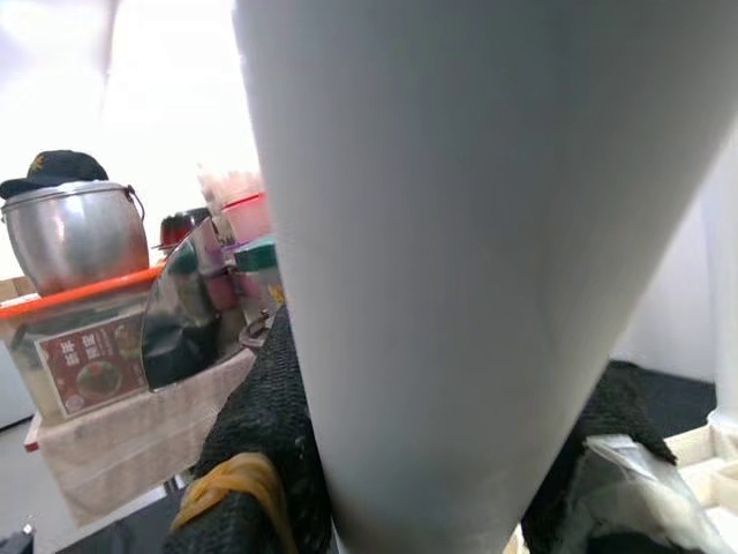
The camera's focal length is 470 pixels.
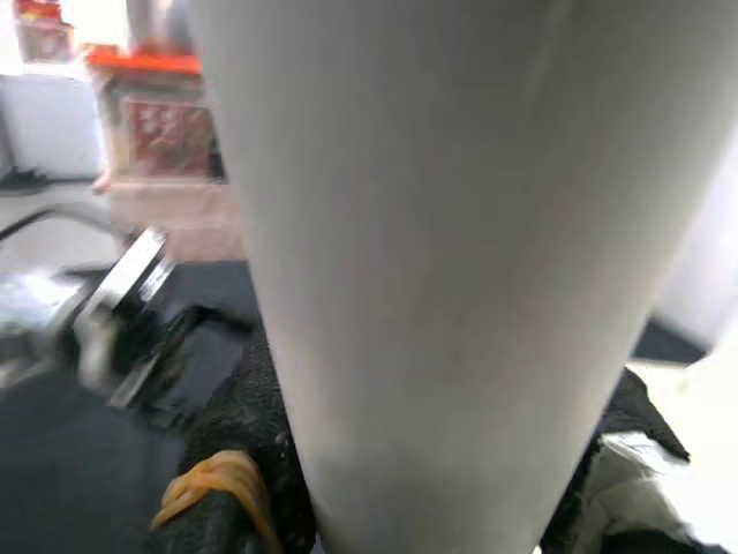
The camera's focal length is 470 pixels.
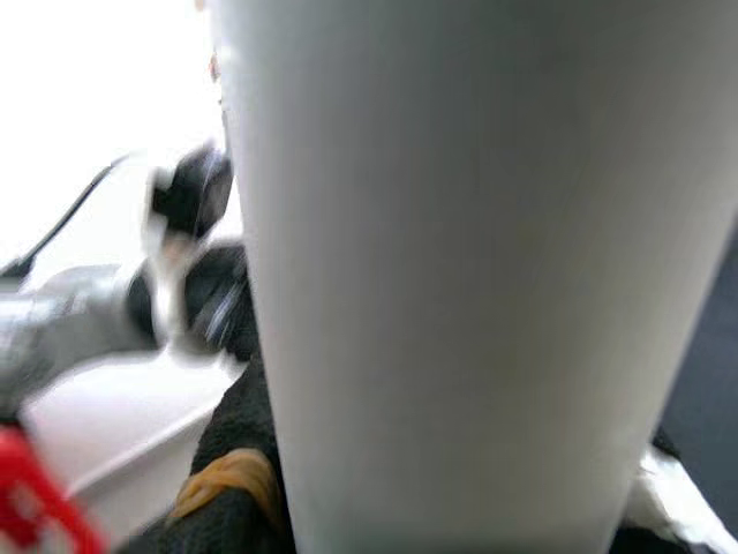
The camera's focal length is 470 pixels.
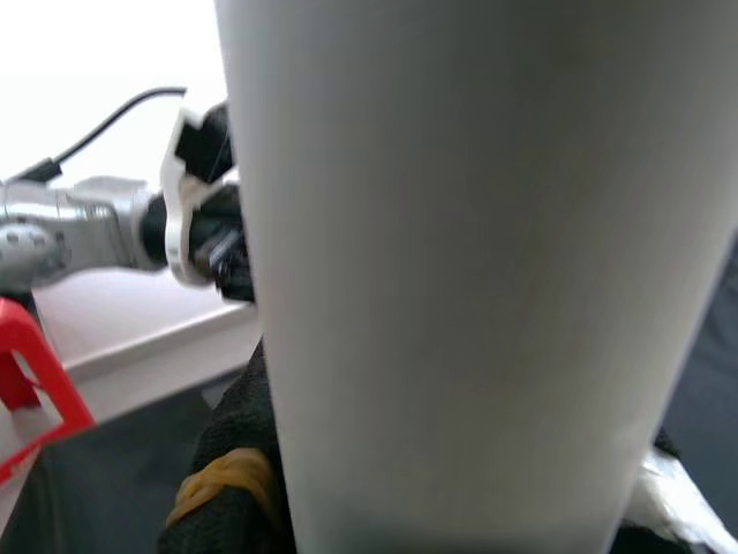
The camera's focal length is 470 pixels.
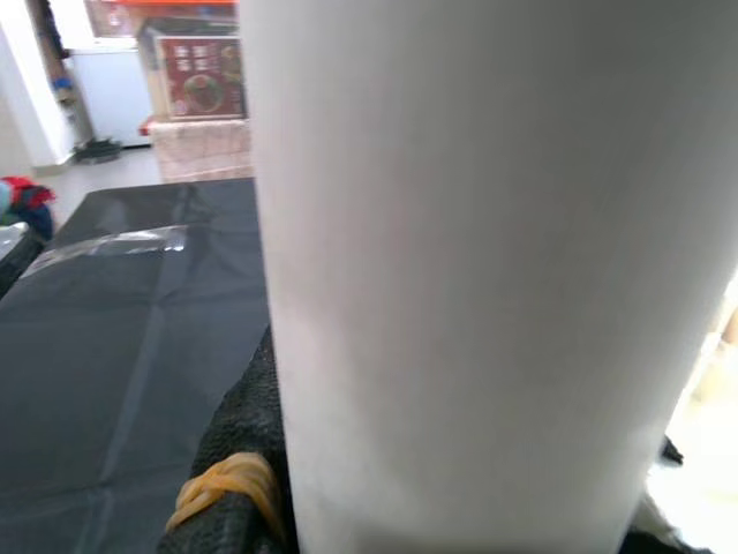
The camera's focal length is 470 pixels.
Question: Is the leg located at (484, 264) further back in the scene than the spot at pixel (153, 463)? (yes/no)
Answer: no

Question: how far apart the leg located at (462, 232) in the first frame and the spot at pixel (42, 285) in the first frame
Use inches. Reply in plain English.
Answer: approx 48 inches

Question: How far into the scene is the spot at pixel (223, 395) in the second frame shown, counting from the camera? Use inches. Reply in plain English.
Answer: Depth: 3 inches.

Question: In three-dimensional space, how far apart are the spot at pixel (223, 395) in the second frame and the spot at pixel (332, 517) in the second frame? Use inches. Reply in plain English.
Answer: Looks like 1 inch.

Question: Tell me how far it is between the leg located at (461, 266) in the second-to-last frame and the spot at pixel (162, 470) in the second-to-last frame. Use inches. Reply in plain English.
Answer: Around 13 inches.

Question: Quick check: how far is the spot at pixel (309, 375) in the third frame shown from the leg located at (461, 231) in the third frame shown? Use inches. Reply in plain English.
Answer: 1 inch

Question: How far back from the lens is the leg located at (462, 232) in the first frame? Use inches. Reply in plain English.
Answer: 2 inches, roughly.

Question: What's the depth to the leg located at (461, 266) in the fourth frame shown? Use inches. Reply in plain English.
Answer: 2 inches or so.

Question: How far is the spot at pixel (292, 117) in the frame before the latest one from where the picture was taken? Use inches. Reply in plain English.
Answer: Somewhere near 2 inches.

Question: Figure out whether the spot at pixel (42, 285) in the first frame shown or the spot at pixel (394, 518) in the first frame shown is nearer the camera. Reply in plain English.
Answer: The spot at pixel (394, 518) in the first frame shown is nearer the lens.

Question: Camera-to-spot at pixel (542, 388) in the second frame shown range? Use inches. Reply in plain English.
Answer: About 2 inches.

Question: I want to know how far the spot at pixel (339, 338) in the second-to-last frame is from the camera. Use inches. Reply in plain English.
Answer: 2 inches, roughly.

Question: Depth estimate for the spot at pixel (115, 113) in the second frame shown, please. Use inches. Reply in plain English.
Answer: It's about 40 inches away.

